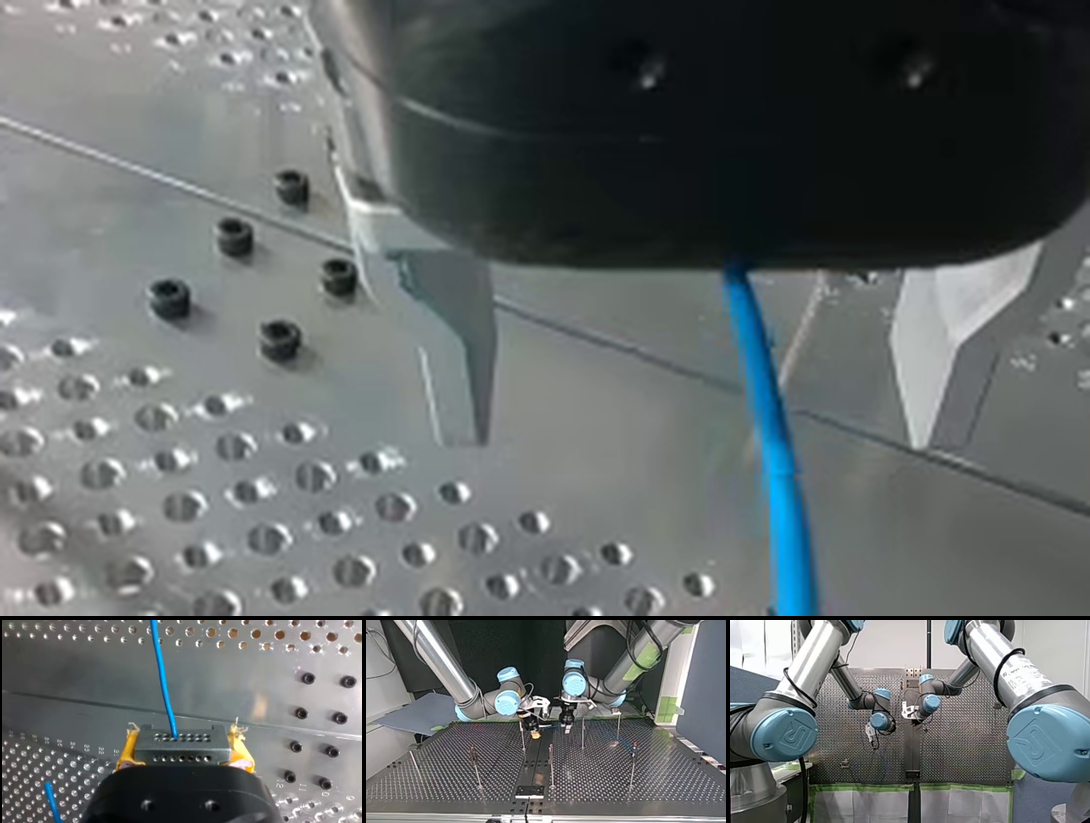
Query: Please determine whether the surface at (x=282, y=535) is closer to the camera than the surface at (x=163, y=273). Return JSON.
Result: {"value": true}
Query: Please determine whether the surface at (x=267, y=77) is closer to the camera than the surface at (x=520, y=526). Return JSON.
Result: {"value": false}
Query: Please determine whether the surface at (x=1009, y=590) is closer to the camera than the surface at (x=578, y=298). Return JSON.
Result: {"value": true}
